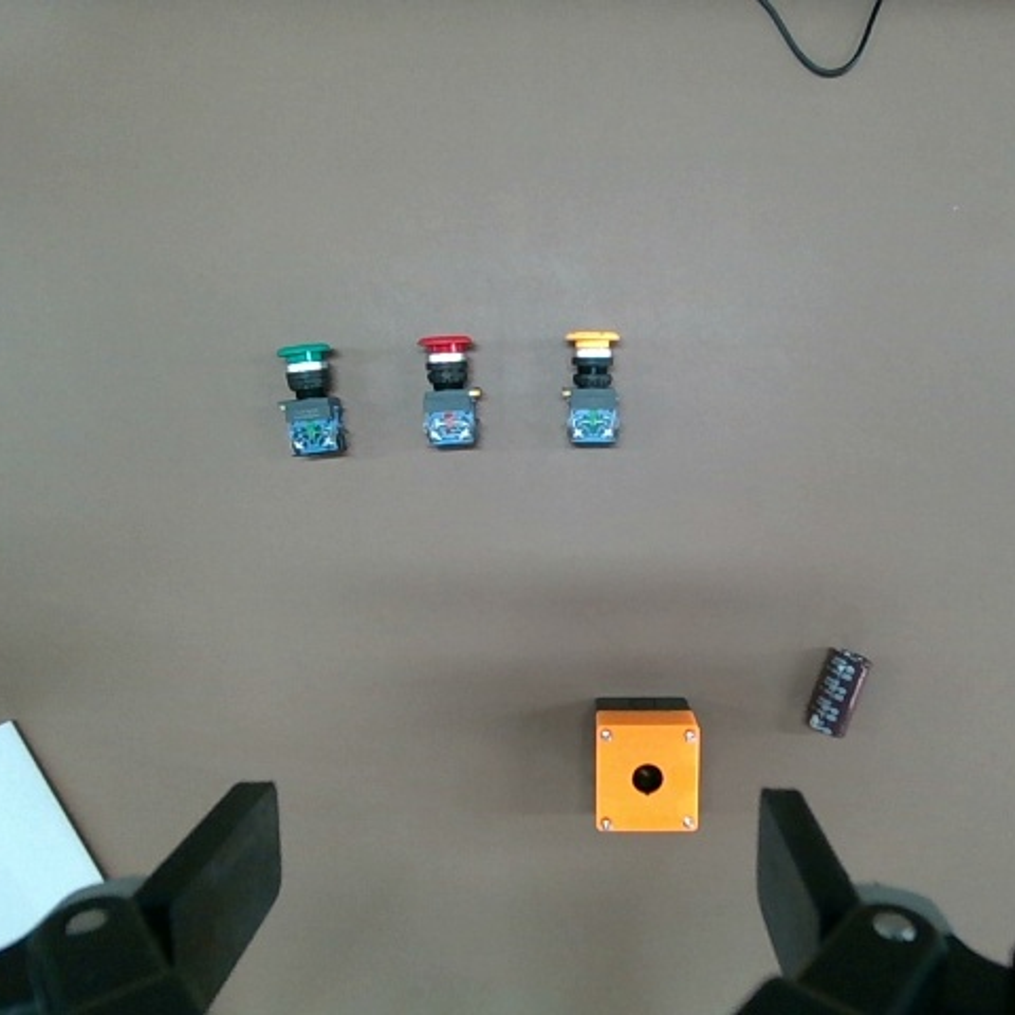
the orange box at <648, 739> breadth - 7.3 cm
